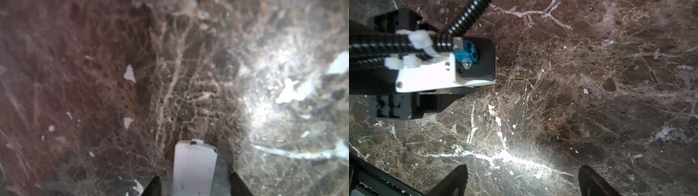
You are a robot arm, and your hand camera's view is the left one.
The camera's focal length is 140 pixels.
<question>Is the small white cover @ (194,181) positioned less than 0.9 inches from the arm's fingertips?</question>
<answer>Yes.</answer>
